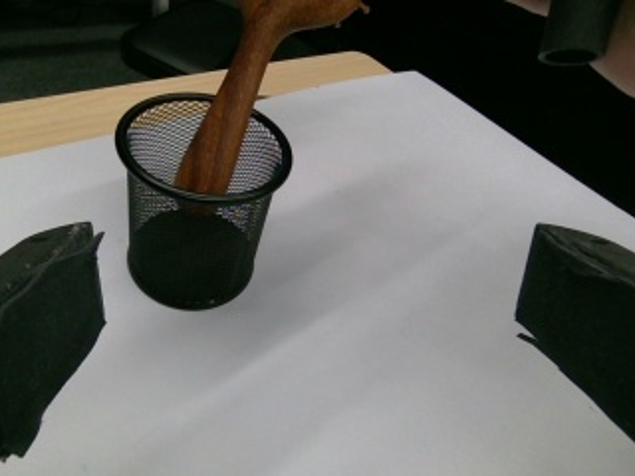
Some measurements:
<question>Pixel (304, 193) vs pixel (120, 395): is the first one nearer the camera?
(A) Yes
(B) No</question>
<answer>(B) No</answer>
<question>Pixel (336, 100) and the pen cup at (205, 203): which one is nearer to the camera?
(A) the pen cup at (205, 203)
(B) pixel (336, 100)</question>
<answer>(A) the pen cup at (205, 203)</answer>
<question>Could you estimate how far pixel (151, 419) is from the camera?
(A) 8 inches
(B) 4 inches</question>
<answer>(A) 8 inches</answer>
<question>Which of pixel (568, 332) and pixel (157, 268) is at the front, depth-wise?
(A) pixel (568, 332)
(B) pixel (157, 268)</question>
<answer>(A) pixel (568, 332)</answer>
